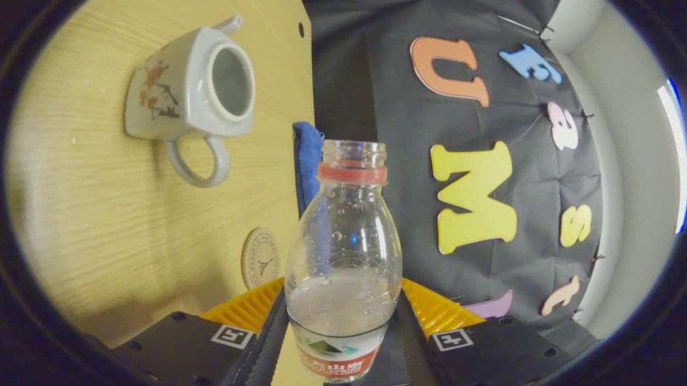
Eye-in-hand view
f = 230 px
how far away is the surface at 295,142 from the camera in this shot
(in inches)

Looks like 18.7 in.

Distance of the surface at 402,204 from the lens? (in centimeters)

About 64.5 cm from the camera.

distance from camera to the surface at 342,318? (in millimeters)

102 mm from the camera.

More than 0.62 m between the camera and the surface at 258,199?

No

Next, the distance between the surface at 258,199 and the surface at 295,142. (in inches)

8.5 in

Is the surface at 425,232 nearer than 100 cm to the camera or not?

Yes

